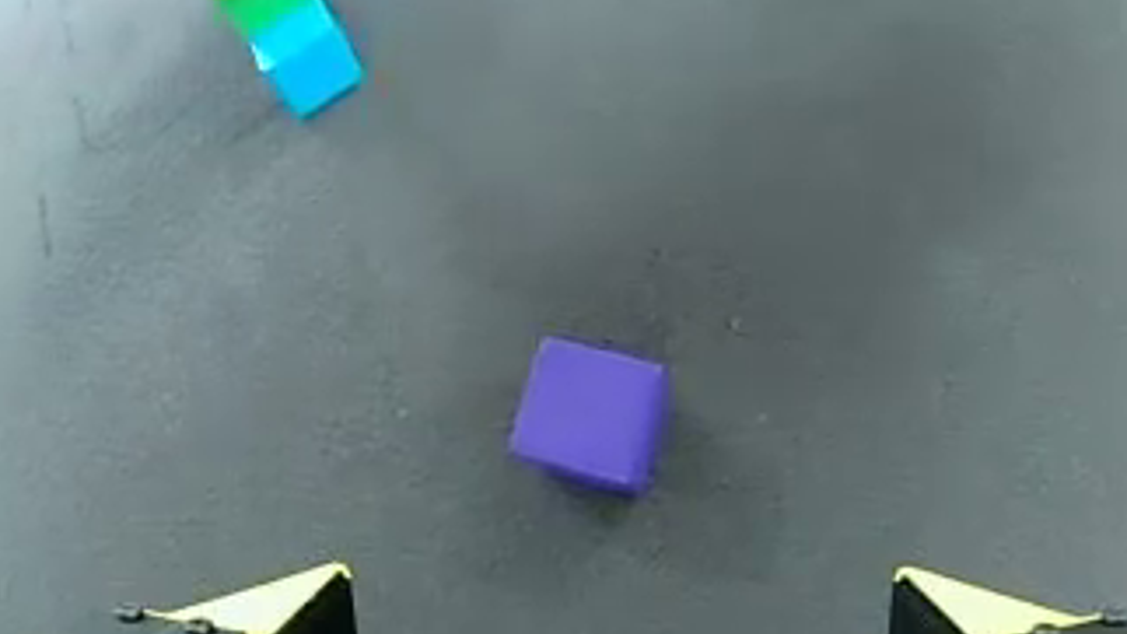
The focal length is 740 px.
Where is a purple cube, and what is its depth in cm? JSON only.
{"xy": [593, 411], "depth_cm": 17.3}
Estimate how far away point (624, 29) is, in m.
0.25
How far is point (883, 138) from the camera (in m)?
0.22
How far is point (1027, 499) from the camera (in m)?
0.18
